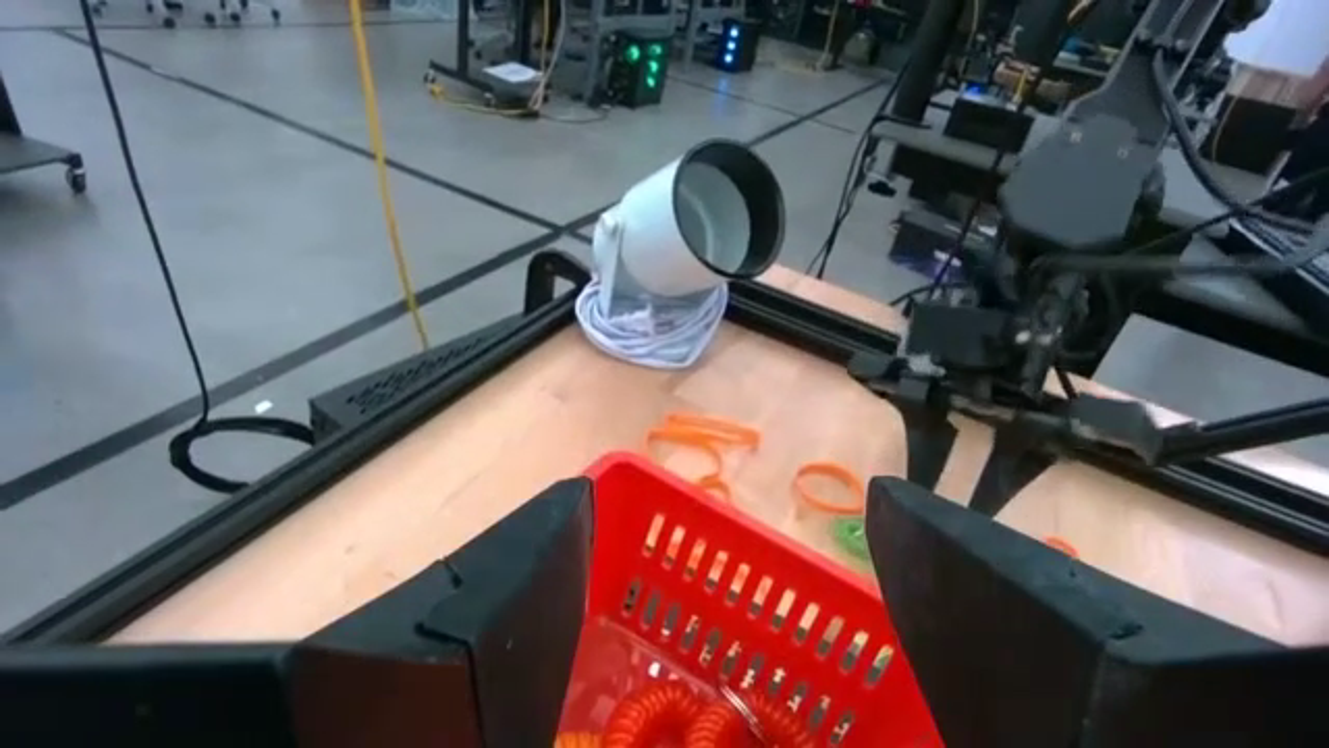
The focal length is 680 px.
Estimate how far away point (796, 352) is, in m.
0.659
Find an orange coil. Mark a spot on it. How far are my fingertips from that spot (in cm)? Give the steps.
Where the fingertips would meet: at (732, 498), depth ≈ 11.0 cm
Orange coil: at (653, 715), depth ≈ 17.6 cm
Forward = object depth − fingertip depth = 17.6 − 11.0 = 6.6 cm
Right of the fingertips ≈ -1.5 cm
Down from the fingertips ≈ 6.9 cm
Distance = √(forward² + right² + down²) = √(6.6² + (-1.5)² + 6.9²) = 9.7 cm
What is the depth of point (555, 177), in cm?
338.6
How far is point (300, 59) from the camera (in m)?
4.267
